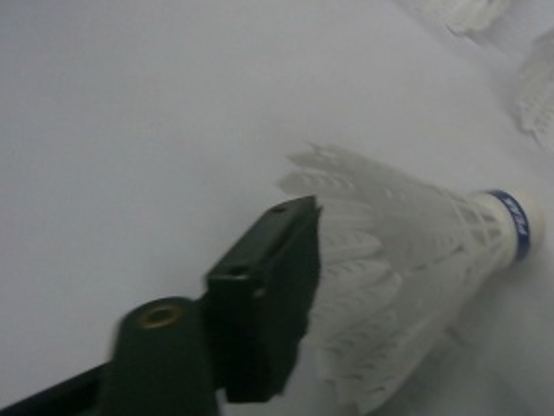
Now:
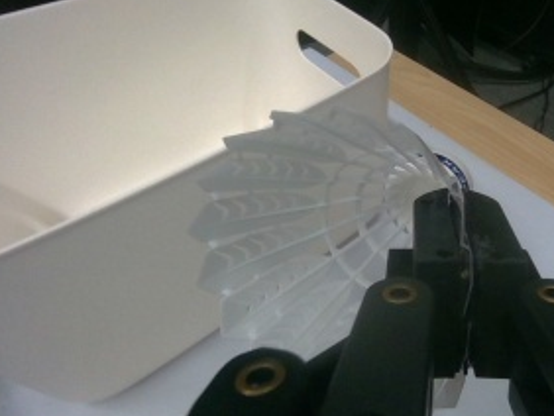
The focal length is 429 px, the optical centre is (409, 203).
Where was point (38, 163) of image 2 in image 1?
out of view
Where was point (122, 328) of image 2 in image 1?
out of view
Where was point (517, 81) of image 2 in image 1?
out of view
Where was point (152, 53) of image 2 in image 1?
out of view
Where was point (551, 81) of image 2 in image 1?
out of view
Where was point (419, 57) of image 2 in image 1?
out of view
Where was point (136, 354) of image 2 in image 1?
out of view
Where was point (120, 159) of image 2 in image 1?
out of view
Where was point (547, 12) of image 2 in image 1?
out of view
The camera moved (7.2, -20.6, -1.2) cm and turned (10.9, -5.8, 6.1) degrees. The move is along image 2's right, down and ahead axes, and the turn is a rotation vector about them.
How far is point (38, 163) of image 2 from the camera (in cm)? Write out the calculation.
Same point in image 1: out of view, so can't triangulate
Depth ≈ 30.3 cm
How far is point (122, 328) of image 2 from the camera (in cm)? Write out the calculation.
Same point in image 1: out of view, so can't triangulate
Depth ≈ 21.4 cm
